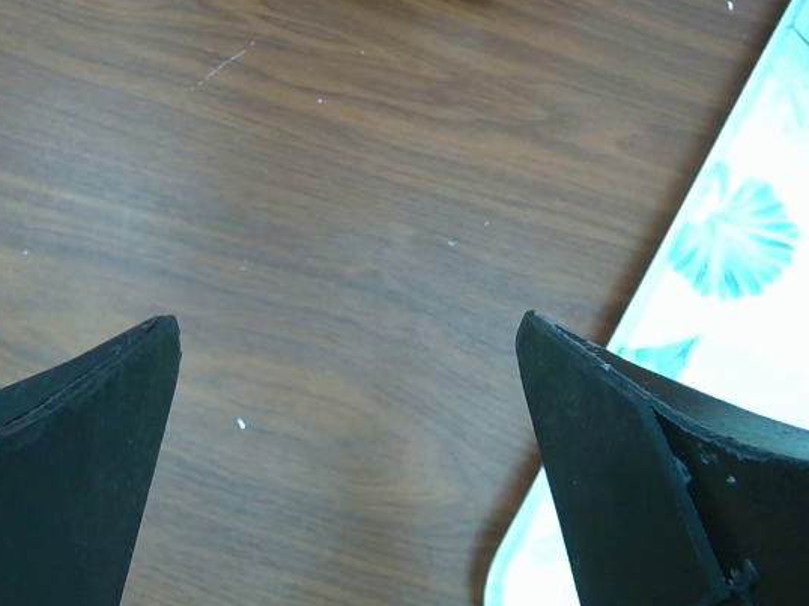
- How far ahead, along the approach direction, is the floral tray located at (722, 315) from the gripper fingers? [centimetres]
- About 8.2 centimetres
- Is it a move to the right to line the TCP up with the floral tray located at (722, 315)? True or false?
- True
